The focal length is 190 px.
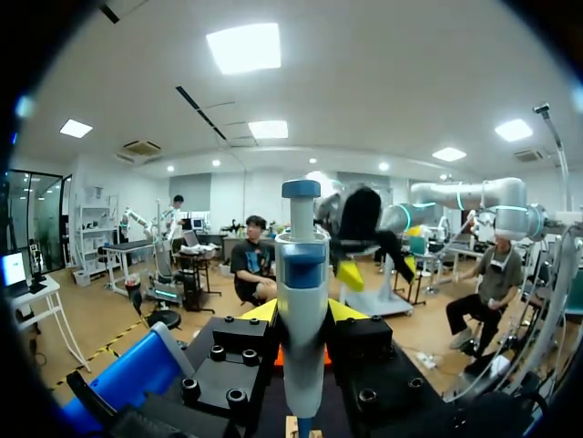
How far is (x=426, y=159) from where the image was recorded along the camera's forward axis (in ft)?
12.075

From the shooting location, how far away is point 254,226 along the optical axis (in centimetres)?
206.2

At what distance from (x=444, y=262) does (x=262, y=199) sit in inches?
203.20

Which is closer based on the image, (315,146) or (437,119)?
(437,119)

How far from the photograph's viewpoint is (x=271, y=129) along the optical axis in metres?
2.814

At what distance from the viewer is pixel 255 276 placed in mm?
1893

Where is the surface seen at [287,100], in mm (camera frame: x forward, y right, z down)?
(2050, -170, -1602)

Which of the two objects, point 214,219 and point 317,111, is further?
point 214,219

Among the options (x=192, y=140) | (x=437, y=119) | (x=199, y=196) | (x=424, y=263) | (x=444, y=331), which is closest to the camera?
(x=444, y=331)

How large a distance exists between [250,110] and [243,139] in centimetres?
106.4

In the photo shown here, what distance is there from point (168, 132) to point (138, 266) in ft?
10.507

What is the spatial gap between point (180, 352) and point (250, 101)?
2586 mm

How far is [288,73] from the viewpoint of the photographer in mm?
1496

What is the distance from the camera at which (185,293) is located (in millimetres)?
2115

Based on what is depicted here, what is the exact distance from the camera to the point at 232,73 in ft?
4.564

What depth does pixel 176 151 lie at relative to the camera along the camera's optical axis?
330.5 centimetres

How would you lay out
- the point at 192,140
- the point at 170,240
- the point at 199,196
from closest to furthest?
the point at 170,240
the point at 192,140
the point at 199,196

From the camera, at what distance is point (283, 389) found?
14.05 inches

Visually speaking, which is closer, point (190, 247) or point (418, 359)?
point (418, 359)

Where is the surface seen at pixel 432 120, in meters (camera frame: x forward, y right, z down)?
(2.027, 1.925, -1.576)

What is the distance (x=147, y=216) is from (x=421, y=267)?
7285 millimetres

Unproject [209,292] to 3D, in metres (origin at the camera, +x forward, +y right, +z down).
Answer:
(2.639, -1.419, 0.988)

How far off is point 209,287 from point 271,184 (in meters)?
3.272
